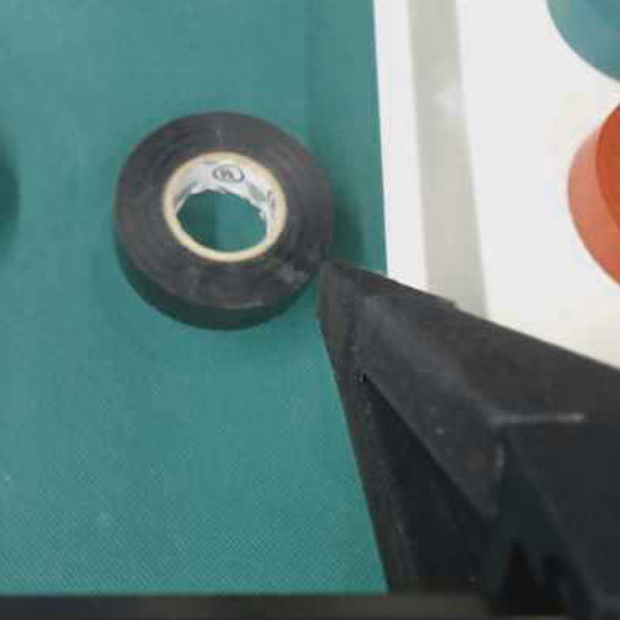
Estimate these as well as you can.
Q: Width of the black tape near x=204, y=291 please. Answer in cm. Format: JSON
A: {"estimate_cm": 6.5}
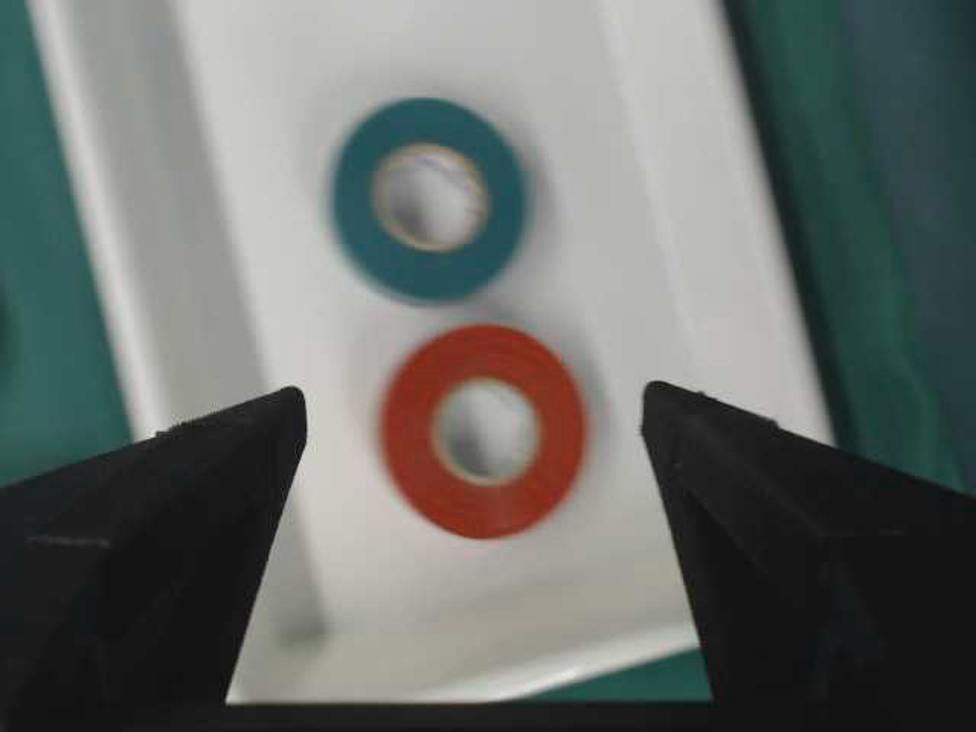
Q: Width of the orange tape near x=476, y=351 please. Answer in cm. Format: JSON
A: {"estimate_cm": 7.2}
